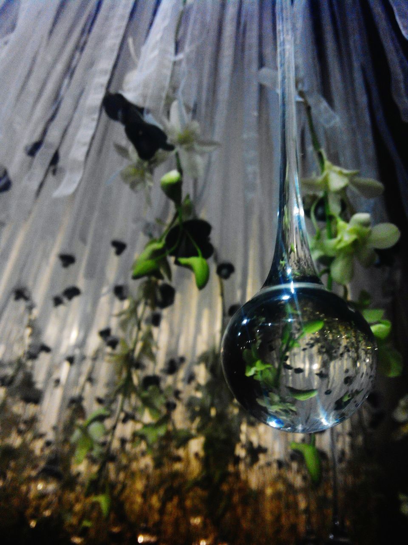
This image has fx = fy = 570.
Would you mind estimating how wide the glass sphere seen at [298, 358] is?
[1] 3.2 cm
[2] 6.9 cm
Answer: 2
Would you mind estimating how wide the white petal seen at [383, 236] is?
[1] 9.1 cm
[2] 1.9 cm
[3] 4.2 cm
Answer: 2
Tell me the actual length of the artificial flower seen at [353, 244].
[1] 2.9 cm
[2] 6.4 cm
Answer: 2
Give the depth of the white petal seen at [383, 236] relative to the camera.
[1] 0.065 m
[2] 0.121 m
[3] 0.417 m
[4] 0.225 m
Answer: 3
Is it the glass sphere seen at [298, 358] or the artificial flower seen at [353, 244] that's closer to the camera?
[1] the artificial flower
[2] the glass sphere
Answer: 2
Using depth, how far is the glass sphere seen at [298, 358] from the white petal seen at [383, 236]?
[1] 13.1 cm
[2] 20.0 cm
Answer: 2
